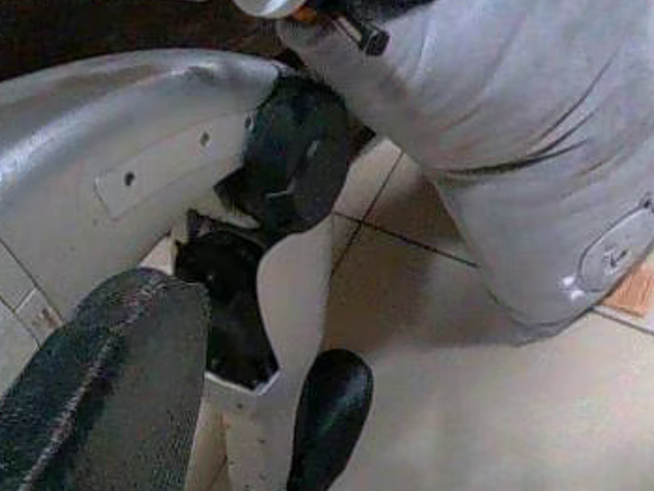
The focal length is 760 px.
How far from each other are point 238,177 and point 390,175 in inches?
14.74

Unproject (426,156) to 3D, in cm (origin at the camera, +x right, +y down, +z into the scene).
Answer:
(6.4, -5.7, 49.5)

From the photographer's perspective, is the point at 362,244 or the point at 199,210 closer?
the point at 199,210

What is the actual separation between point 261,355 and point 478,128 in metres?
0.193

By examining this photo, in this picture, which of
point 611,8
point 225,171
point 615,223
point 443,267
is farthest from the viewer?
point 443,267

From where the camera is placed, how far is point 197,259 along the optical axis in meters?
0.449

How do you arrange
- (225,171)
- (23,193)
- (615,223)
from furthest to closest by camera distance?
(615,223)
(225,171)
(23,193)

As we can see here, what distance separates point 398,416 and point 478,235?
0.599ft

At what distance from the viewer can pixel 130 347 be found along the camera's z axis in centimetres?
7.8

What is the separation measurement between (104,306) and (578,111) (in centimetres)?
45.7

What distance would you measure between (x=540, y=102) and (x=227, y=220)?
206 millimetres

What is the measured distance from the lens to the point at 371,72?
409 millimetres

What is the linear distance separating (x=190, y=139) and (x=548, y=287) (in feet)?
1.165

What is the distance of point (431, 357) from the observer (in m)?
0.668

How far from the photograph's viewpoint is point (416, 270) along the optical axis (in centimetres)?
70.5

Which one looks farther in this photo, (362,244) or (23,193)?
(362,244)

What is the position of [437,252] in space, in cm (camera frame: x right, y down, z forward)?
(10.2, 0.7, 70.5)

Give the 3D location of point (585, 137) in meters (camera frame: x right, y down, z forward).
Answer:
(0.176, -0.073, 0.509)

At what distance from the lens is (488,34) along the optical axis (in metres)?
0.422

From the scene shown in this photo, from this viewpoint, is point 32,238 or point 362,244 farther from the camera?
point 362,244

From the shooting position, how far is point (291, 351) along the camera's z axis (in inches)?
19.25

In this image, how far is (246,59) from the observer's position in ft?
1.281

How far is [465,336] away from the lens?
26.21 inches
